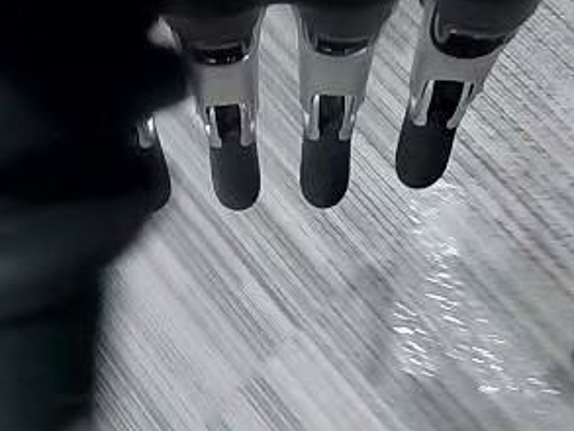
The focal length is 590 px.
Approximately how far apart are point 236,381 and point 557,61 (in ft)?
1.551

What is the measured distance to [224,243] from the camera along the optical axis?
680 mm

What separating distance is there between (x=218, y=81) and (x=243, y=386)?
0.501m

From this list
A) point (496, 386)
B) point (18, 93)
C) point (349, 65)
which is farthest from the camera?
point (496, 386)

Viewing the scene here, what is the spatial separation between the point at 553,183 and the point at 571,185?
0.64 inches

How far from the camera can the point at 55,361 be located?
150mm

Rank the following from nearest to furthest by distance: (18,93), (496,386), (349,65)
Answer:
(18,93), (349,65), (496,386)

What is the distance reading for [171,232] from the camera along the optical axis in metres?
0.705

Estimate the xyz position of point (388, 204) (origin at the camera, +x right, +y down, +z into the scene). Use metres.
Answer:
(0.108, -0.011, 0.637)

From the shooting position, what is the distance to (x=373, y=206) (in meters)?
0.640

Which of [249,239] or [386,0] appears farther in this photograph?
[249,239]

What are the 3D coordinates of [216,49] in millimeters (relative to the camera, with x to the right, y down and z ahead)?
(-17, -40, 150)

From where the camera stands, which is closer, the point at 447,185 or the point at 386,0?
the point at 386,0

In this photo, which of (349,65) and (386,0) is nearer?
(386,0)

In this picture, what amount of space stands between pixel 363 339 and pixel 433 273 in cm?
10.0

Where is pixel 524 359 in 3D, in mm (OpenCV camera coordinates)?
(231, 140, 566)

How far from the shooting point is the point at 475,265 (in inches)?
23.57

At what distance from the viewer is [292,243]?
656mm

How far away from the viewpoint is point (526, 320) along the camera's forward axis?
1.884 feet

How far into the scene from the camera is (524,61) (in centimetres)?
63.8

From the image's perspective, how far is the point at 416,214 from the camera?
62.6cm

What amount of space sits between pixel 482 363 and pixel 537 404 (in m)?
0.063

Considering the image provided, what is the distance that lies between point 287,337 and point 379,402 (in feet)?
0.392
